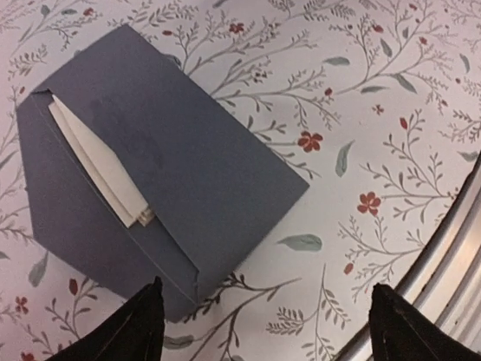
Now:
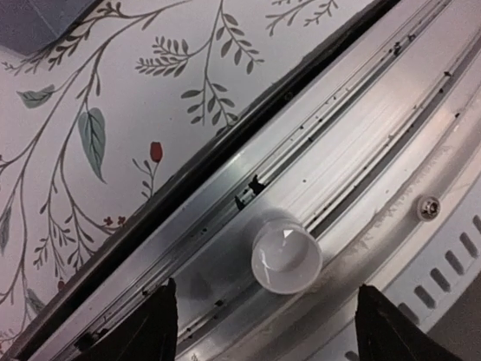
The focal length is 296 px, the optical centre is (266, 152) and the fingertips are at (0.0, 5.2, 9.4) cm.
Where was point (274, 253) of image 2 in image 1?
out of view
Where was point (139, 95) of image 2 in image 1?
[270, 347]
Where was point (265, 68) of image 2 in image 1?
[351, 324]
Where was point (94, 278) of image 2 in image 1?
out of view
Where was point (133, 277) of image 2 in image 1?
out of view
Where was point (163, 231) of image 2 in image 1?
out of view
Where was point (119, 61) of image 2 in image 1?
[251, 323]
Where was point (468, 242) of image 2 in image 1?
out of view
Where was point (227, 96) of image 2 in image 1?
[330, 344]
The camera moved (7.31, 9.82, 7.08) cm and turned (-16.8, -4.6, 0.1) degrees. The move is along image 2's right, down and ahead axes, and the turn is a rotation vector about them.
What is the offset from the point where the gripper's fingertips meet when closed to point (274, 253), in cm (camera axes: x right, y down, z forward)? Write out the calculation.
Match in image 1: out of view, so can't triangulate
Estimated depth ≈ 11.4 cm
Right of the camera ≈ 0.3 cm
Down from the camera ≈ 4.1 cm
From the fingertips = (right, down, depth) − fingertips = (0.3, 4.1, 11.4) − (0.0, 5.2, 9.4) = (0.3, -1.1, 2.0) cm
Is that point where the fingertips would close? no
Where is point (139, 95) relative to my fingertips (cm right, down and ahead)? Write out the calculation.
Match in image 1: (270, 347)
Lens distortion: large, but it has little effect on this depth
Without the rotation = (270, 347) rotated by (16.8, 4.6, -0.1) degrees = (292, 241)
Parallax in x = 292 − 139 = 153 px
Pixels from centre = 292 − 266 = 26 px
Depth = (focal length × move right − pixels from centre × move ahead) ÷ parallax = (296 × 7.31 − 26 × 7.08) ÷ 153 = (2163.76 − 184.08) ÷ 153 = 1979.68 ÷ 153 = 12.9 cm
Right of the camera ≈ -6.0 cm
Down from the camera ≈ -2.7 cm
From the fingertips = (right, down, depth) − fingertips = (-6.0, -2.7, 12.9) − (0.0, 5.2, 9.4) = (-6.0, -7.9, 3.5) cm
Is that point where the fingertips would close? no
